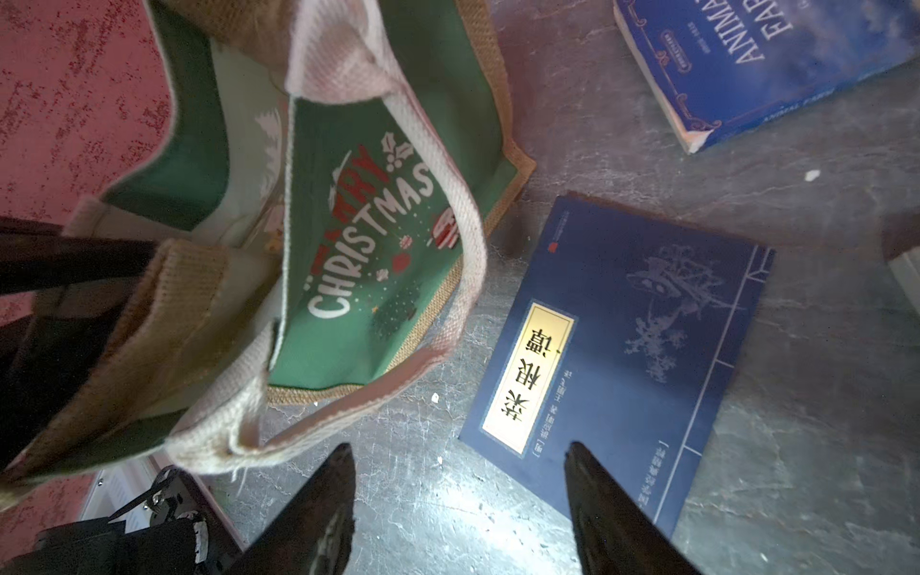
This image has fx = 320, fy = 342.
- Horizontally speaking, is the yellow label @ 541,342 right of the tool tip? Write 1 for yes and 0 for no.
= 1
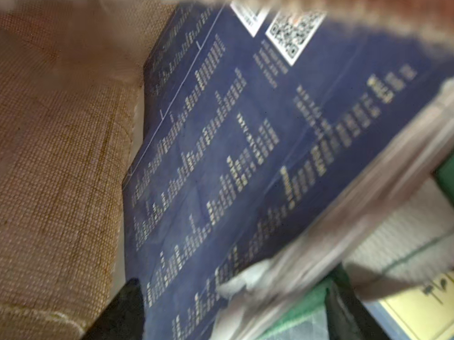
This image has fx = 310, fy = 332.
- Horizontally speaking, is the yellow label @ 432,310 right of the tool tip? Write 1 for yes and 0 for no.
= 1
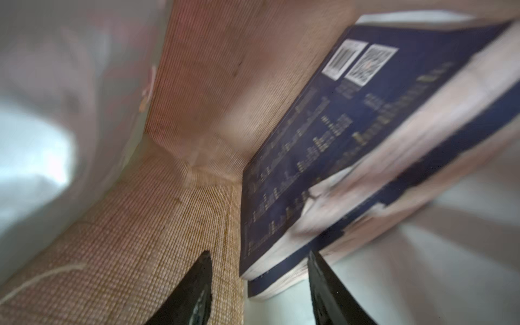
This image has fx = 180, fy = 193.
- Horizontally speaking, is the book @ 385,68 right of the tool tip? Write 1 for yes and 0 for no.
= 1
